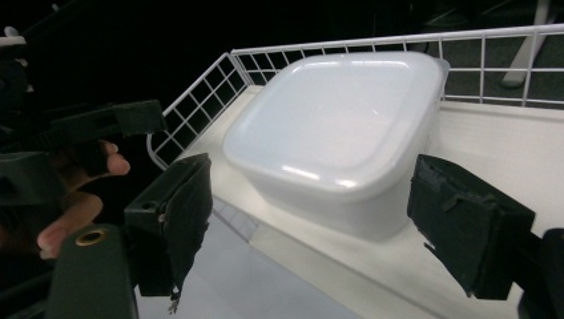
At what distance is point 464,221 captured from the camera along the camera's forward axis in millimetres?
72

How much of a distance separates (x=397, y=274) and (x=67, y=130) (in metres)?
0.238

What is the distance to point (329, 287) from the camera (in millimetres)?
354

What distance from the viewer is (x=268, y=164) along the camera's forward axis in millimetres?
166

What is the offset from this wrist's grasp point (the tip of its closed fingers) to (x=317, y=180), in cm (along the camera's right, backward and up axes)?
(0.9, -3.1, -0.4)

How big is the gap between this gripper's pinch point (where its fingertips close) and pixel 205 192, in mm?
40

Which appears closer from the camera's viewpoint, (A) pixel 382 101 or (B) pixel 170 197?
(B) pixel 170 197

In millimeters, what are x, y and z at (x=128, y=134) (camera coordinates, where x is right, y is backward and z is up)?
(-120, -226, 19)

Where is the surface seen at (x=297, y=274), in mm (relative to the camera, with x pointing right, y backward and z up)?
(21, -383, -153)

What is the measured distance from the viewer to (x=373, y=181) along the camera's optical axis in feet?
0.434

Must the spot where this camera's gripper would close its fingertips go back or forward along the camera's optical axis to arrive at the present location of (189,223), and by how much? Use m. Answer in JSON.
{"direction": "back", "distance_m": 0.033}

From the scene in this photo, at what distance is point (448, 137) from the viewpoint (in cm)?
20.4

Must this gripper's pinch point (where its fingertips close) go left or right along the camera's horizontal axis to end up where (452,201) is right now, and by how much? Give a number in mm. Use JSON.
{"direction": "right", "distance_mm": 36}

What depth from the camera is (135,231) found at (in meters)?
0.066

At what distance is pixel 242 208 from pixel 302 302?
20.0 centimetres

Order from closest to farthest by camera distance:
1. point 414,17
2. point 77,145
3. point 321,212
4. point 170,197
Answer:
1. point 170,197
2. point 321,212
3. point 77,145
4. point 414,17

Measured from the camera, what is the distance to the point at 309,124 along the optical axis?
0.569 feet

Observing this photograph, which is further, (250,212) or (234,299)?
(234,299)

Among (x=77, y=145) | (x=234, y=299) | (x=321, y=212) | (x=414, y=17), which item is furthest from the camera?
(x=414, y=17)

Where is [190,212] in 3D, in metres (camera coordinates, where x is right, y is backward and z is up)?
(-0.025, -0.080, -0.015)

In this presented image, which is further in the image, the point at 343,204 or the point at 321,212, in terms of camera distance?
the point at 321,212

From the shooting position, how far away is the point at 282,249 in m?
0.417

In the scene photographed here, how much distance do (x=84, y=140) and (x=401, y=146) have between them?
0.716 ft

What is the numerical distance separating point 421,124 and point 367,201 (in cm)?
4.7

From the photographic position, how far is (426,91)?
0.153 metres

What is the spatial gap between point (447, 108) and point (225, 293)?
0.376m

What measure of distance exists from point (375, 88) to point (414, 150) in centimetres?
4.9
